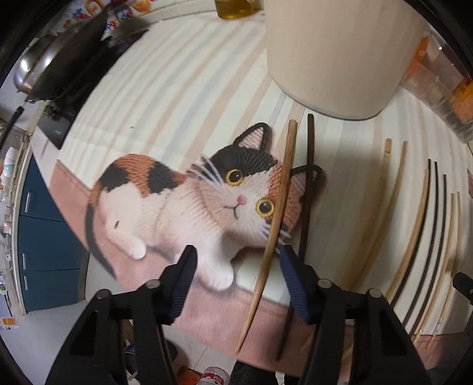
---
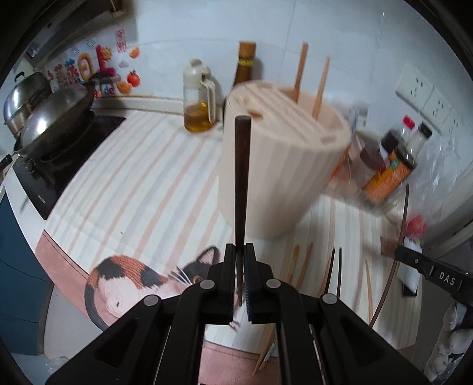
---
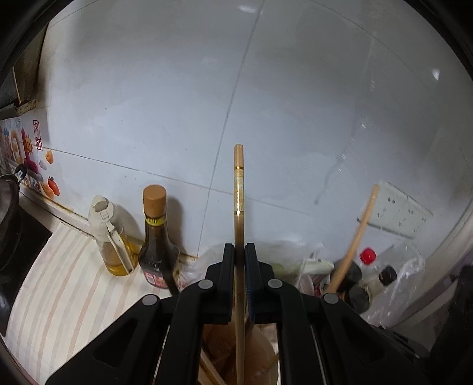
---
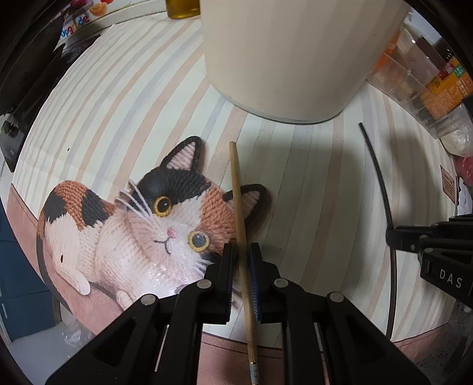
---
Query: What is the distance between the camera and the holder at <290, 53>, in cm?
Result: approximately 8 centimeters
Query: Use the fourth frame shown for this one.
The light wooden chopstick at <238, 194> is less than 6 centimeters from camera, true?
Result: no
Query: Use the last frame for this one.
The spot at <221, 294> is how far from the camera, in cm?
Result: approximately 7 centimeters
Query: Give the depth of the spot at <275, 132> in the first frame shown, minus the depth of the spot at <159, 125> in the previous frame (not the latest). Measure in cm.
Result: -4 centimeters
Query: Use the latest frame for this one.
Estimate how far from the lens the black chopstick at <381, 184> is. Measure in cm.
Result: approximately 14 centimeters
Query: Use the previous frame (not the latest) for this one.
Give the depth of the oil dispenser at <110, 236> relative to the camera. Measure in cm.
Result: approximately 24 centimeters
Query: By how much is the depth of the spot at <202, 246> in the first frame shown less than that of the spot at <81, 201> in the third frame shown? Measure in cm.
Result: 15 centimeters
